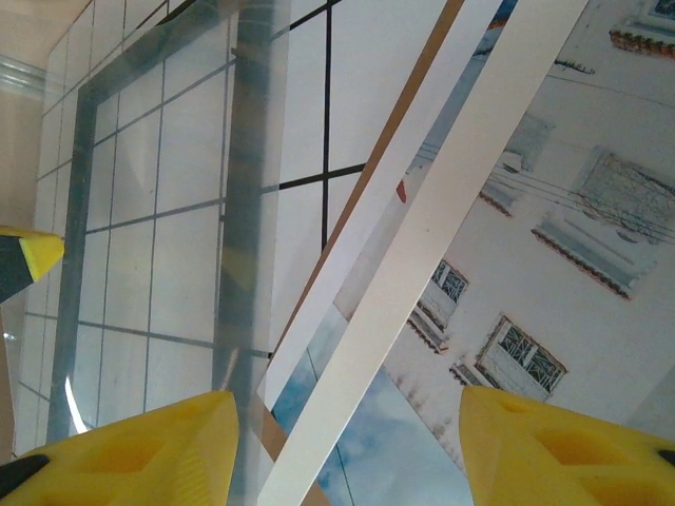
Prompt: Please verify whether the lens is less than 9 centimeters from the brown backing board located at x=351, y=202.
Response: no

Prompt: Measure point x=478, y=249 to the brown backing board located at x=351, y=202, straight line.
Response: 7.1 centimeters

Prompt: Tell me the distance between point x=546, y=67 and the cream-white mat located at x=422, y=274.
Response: 9.2 centimeters

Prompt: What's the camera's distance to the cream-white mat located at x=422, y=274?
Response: 18.0 centimeters

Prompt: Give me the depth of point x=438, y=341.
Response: 17.2 centimeters

